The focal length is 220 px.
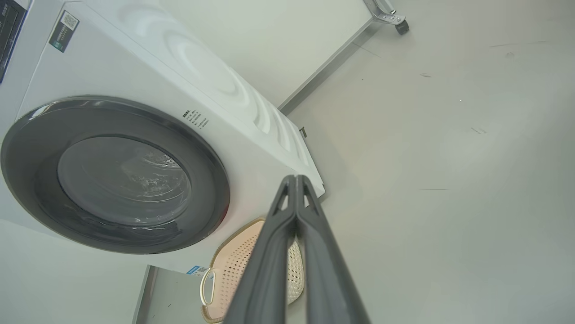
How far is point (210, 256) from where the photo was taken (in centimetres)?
76.6

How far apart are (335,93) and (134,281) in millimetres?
1430

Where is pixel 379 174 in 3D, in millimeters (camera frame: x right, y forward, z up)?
(252, 606, 16)

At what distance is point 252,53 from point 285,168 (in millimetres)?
627

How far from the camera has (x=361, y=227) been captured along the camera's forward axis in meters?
0.56

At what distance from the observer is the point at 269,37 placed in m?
0.90

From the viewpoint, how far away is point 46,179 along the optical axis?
1.526 feet

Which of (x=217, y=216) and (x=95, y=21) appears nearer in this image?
(x=95, y=21)

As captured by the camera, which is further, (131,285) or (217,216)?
(131,285)

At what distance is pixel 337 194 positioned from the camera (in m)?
0.68

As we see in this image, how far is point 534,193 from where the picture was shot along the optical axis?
1.173 ft

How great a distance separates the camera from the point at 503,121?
0.44m

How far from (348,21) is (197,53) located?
651mm

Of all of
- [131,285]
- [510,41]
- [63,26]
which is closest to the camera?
[63,26]

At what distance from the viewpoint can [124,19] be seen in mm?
411

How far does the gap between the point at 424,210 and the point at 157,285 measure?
1.47m

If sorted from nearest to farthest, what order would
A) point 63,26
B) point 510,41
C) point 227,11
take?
point 63,26 < point 510,41 < point 227,11

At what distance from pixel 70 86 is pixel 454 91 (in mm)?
853

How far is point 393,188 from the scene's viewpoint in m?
0.55

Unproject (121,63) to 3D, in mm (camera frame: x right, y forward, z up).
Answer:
(-300, 384, 212)

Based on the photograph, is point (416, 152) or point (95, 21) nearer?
point (95, 21)

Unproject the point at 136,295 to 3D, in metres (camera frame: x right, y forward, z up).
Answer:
(-0.807, 1.149, -0.615)

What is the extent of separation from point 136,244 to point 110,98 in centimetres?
42.8
